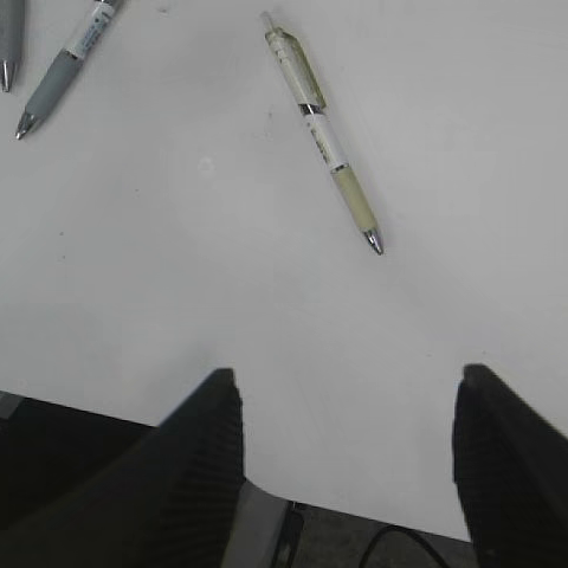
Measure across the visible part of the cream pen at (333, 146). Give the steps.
Real size ≈ 14.0 cm
Edge pixels: (275, 25), (383, 251)
Size in the image = √((383 − 275)² + (251 − 25)²) = 250 px
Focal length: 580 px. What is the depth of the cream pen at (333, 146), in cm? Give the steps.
Distance from the camera = focal length × real size / size in the image = 580 × 14.0 / 250 = 32.5 cm
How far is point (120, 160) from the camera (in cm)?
33.5
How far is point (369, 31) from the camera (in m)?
0.333
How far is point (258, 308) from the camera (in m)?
0.341
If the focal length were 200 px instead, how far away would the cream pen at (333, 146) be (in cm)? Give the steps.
Distance from the camera = focal length × real size / size in the image = 200 × 14.0 / 250 = 11.2 cm
